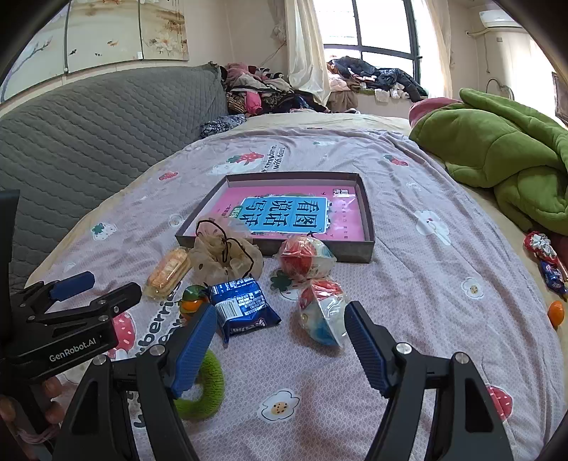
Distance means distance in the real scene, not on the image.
[request] Quick check: how far is the spot at pixel column 294, row 394 from the spot at pixel column 163, row 179? Reply in plain English.
[reply] Looks like 68.4 centimeters.
[request] Quick check: how far is the spot at pixel column 269, row 92 from the spot at pixel column 360, row 414? Reply in plain English.
[reply] Looks like 214.0 centimeters.
[request] Quick check: how far is the spot at pixel column 298, row 128 from the spot at pixel column 249, row 77? Reply in plain English.
[reply] Looks like 128.2 centimeters.
[request] Quick sanity check: the spot at pixel column 163, row 179 more than 30 centimeters out from the camera? Return a boolean.
[reply] true
